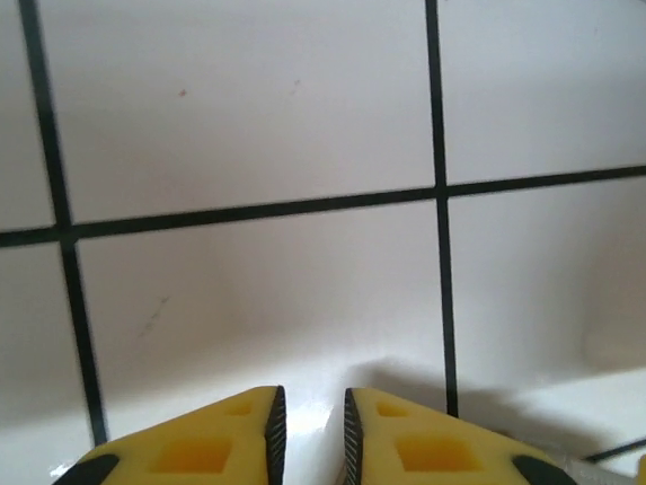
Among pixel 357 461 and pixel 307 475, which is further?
pixel 307 475

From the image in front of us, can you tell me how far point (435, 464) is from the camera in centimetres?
7.1

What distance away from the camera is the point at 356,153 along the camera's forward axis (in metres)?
0.121

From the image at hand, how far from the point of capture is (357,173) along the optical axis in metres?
0.122

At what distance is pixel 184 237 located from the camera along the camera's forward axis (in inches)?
4.31

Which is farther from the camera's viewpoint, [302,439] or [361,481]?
[302,439]

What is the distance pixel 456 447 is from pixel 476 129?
0.094 m

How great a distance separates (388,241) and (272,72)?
0.055 metres

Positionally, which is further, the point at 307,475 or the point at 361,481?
the point at 307,475

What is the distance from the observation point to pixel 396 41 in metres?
0.122

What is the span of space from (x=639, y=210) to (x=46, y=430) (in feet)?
0.626

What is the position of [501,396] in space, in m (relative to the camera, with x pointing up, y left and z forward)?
(-0.050, -0.057, 0.144)

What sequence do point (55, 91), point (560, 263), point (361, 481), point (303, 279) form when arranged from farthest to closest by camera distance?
1. point (560, 263)
2. point (303, 279)
3. point (55, 91)
4. point (361, 481)

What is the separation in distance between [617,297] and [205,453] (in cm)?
14.9

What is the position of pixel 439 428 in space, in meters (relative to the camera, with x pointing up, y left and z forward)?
(-0.030, -0.018, 0.071)

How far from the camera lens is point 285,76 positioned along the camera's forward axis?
0.113 meters

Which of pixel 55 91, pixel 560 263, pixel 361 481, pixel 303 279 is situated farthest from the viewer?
pixel 560 263

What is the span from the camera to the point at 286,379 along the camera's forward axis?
0.399 ft

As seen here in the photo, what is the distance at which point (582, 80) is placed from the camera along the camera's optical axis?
0.466 feet

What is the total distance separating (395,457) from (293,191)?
0.235 feet

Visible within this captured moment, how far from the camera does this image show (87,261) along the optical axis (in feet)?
0.339

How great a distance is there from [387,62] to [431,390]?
0.316 feet

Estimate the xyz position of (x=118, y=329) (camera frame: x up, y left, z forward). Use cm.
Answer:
(-2.1, 5.0, 10.7)
